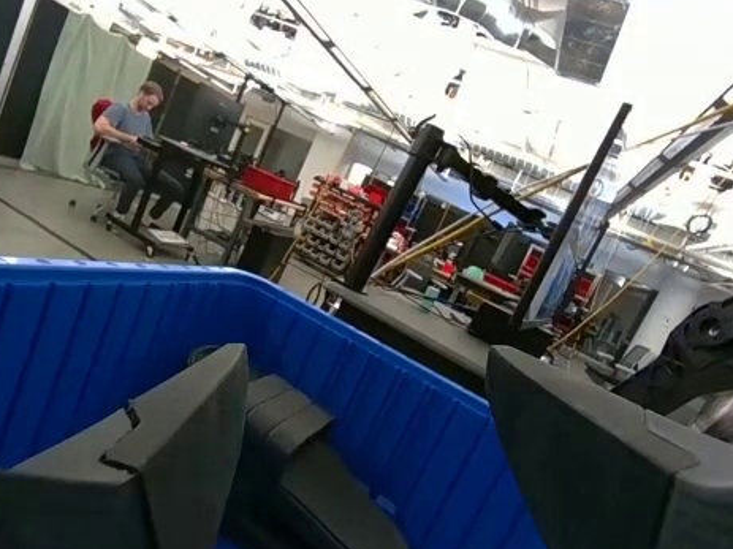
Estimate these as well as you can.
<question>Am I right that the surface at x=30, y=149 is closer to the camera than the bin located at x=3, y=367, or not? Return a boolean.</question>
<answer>False</answer>
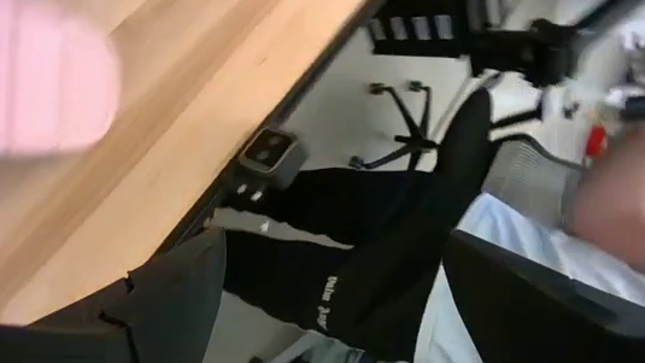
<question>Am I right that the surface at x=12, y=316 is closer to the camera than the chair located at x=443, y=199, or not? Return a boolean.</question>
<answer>True</answer>
